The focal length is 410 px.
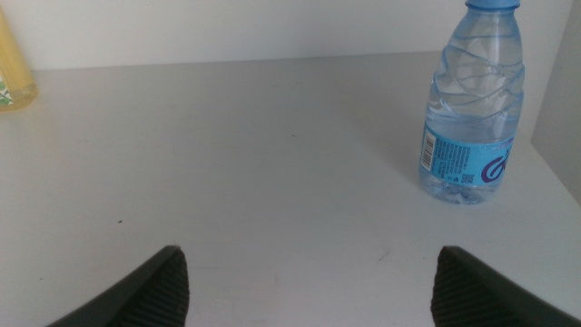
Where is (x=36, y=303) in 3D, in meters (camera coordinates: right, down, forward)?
(-0.173, 0.096, 0.281)

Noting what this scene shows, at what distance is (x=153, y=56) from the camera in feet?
2.034

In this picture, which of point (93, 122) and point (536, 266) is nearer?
point (536, 266)

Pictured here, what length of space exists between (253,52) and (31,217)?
0.374 metres

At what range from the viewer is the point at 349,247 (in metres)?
0.308

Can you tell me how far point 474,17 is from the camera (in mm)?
265

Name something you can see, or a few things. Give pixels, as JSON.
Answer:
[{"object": "clear water bottle", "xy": [472, 104]}]

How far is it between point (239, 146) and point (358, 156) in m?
0.123

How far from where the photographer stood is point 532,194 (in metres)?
0.346

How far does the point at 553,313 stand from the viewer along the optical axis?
0.261 feet

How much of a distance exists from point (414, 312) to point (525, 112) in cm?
52.8

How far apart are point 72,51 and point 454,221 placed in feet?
1.912

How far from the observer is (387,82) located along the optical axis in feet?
1.752

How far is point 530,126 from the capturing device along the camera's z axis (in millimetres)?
673

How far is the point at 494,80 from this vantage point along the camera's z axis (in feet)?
0.896

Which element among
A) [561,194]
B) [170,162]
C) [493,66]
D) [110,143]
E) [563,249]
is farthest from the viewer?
[110,143]

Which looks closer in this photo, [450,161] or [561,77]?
[450,161]

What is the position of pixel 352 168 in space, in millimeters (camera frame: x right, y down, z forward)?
(59, 5, 387)
